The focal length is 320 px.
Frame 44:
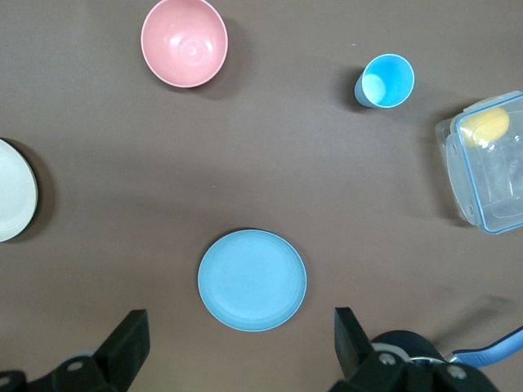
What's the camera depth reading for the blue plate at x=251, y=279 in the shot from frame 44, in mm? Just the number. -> 603
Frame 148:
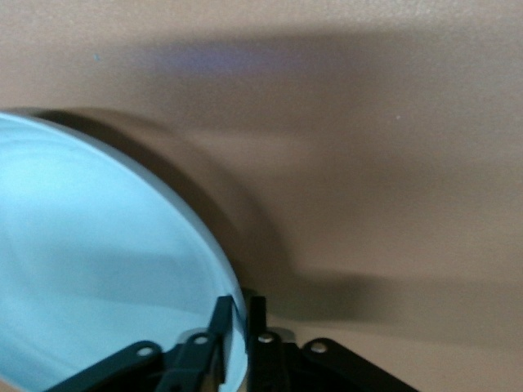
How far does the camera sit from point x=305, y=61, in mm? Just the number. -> 112
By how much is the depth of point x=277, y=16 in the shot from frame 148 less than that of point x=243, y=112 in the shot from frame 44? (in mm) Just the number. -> 447
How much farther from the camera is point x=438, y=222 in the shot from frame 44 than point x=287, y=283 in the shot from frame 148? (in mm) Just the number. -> 418
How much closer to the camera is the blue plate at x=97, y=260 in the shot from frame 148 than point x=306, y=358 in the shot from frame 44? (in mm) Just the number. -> 449
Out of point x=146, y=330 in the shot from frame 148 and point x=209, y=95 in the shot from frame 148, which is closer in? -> point x=209, y=95 in the shot from frame 148
